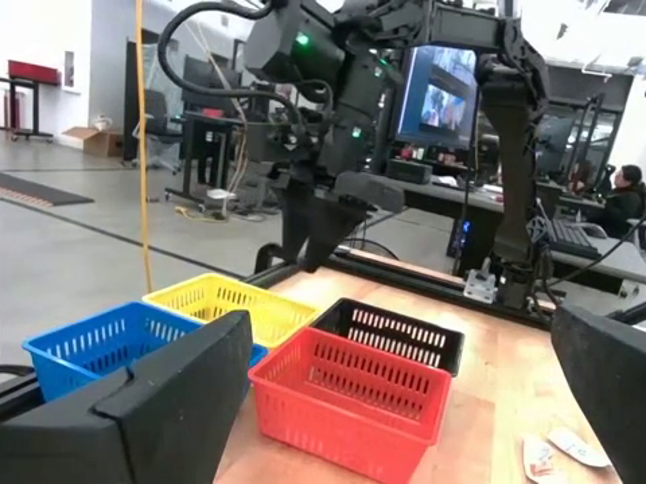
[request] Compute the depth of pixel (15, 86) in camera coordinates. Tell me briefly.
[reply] Its depth is about 509.7 cm.
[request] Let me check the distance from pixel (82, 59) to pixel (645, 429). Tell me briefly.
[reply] Estimated: 600.6 cm.
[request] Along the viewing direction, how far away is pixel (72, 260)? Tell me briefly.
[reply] Roughly 267.2 cm.
